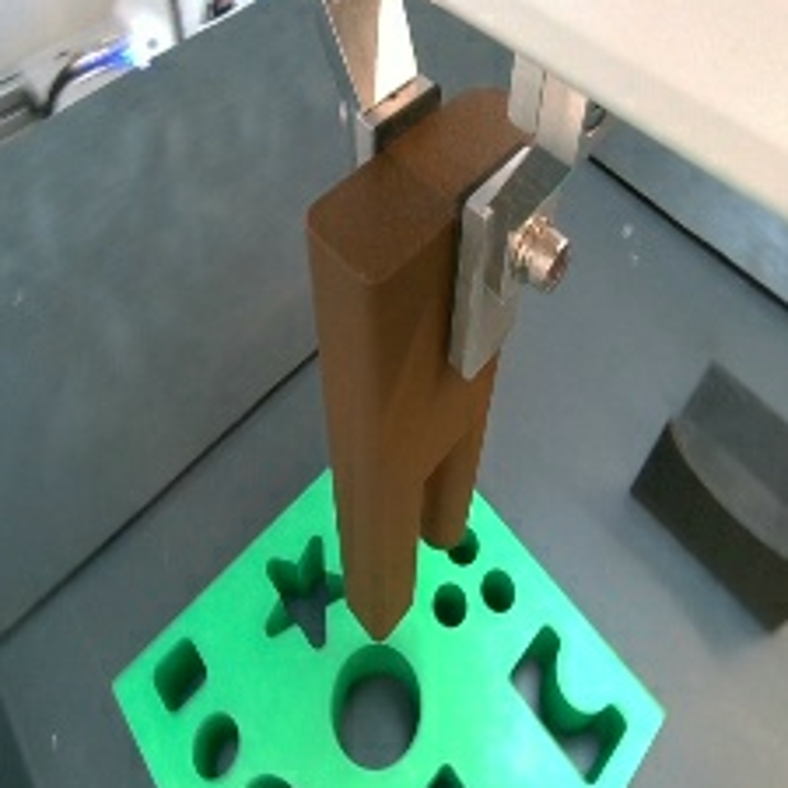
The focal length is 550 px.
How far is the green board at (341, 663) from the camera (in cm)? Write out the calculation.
True size ≈ 28.8 cm
Endpoints: (134, 663), (621, 663)
Apparent size = 621 - 134 = 487 px
Depth = focal length * true size / apparent size = 550 * 28.8 / 487 = 32.5 cm
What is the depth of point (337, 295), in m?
0.119
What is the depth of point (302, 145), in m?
0.458
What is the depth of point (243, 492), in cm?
42.7
